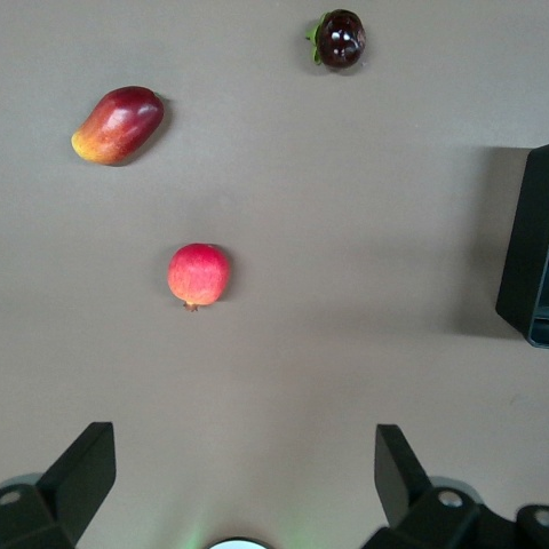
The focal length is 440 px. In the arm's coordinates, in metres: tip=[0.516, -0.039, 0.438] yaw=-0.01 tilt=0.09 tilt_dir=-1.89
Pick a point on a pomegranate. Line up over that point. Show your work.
Pomegranate: at (198, 271)
Spot straight below the gripper: (273, 268)
Offset right in the picture ≈ -0.090 m
Offset up in the picture ≈ 0.008 m
Picture right, in the arm's axes = (cos(yaw), sin(yaw)) = (cos(-0.01), sin(-0.01)) = (1.000, -0.010)
Picture up, in the arm's axes = (-sin(yaw), cos(yaw)) = (0.010, 1.000)
Move = offset right × picture right + offset up × picture up = -0.090 × (1.000, -0.010) + 0.008 × (0.010, 1.000) = (-0.090, 0.009) m
Target = tip + move = (0.516, -0.039) + (-0.090, 0.009) = (0.426, -0.030) m
Distance to move = √((-0.090)² + 0.009²) = 0.090 m
Already lined up (within 0.02 m)? 0.090 ≥ 0.02, so no
